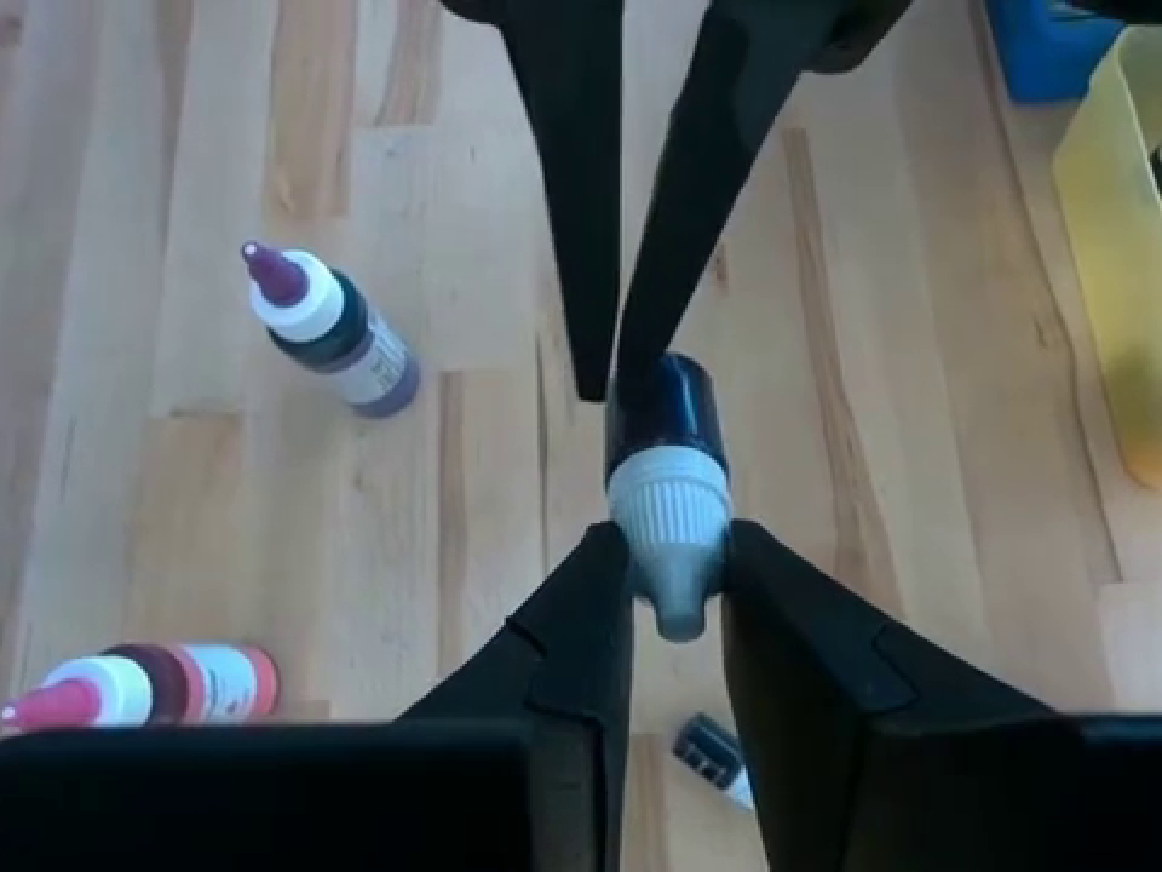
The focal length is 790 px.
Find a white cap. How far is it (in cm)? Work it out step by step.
Position in the image: (671, 500)
Edge pixels: (669, 446), (669, 640)
Span in the image = 640 - 446 = 194 px
Actual span ≈ 2.6 cm
Distance = focal length · actual span / span in the image = 790 · 2.6 / 194 = 10.6 cm
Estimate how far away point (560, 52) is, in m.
0.100
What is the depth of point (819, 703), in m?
0.070
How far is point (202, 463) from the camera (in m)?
0.341
